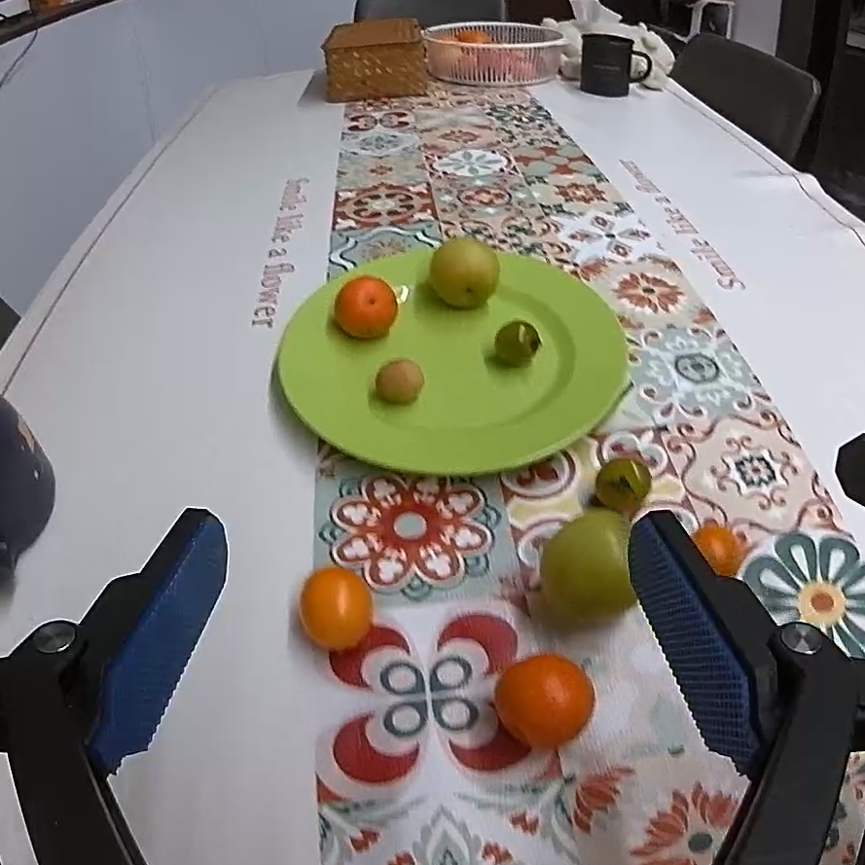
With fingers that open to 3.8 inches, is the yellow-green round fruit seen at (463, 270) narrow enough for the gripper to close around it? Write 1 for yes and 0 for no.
1
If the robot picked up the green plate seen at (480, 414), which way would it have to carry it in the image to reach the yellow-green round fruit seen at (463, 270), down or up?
Up.
